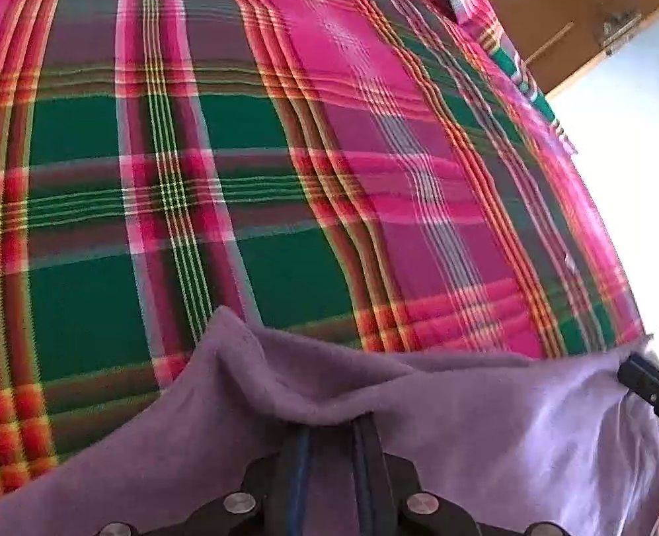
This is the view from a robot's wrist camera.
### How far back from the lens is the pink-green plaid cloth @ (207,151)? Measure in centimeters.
15.9

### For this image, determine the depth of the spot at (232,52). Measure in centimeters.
19.5

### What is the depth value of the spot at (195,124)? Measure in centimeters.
16.2

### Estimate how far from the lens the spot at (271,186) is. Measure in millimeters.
167

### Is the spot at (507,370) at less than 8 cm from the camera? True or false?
False

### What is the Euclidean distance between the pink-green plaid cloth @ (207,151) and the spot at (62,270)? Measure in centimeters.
7.7

